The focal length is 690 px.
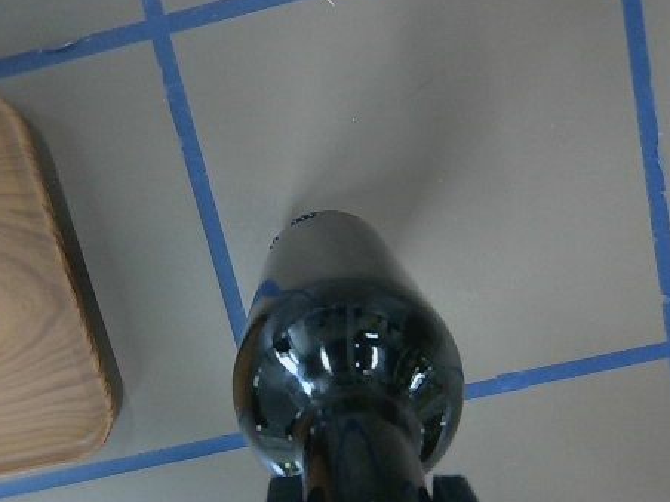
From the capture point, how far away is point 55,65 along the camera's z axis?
1.198 feet

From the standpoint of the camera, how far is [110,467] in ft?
1.354

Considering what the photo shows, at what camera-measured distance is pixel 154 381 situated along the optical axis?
1.316 ft

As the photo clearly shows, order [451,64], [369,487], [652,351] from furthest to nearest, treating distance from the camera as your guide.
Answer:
1. [652,351]
2. [451,64]
3. [369,487]

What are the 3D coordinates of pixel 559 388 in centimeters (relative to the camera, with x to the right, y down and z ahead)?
(13.1, 8.0, 40.0)

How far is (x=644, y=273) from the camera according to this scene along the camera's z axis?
38.6cm

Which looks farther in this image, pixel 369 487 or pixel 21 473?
pixel 21 473

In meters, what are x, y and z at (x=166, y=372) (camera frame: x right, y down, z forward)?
(-0.099, 0.071, 0.400)

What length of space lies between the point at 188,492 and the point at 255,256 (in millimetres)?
155

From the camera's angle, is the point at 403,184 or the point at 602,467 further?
the point at 602,467

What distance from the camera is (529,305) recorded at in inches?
15.35

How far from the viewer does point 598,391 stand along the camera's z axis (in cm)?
40.0

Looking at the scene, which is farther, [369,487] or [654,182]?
[654,182]

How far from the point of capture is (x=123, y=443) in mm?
409

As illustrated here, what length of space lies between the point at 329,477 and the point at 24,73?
309mm

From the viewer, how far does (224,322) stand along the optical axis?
0.393 m

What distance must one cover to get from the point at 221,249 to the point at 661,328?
0.254 meters

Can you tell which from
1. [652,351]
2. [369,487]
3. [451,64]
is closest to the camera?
[369,487]

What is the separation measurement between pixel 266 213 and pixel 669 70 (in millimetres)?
227

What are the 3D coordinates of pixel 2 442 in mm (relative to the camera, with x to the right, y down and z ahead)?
(-201, 116, 408)

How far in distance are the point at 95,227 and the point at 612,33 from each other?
0.975 feet

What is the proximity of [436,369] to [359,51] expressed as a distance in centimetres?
21.4

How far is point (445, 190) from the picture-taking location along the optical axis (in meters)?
0.377
